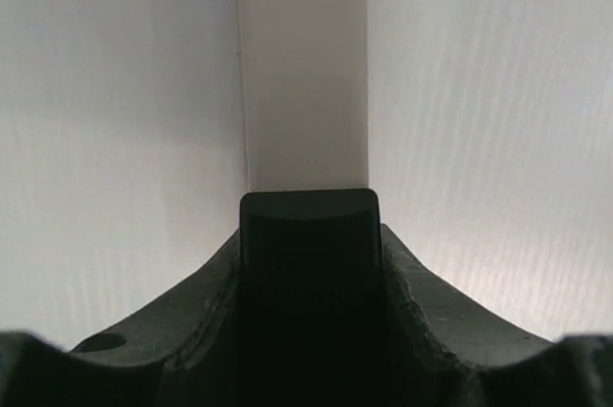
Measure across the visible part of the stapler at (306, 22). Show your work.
True size ≈ 2.4 cm
Opposite edges: (238, 25), (365, 21)
Apparent size = √((365 − 238)² + (25 − 21)²) = 127 px
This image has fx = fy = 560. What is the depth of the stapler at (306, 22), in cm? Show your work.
Distance = focal length × true size ÷ apparent size = 560 × 2.4 ÷ 127 = 10.6 cm
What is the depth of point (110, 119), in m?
0.16
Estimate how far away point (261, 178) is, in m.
0.11
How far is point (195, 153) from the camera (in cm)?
17.1
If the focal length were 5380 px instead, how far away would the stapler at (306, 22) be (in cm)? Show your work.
Distance = focal length × true size ÷ apparent size = 5380 × 2.4 ÷ 127 = 101.7 cm
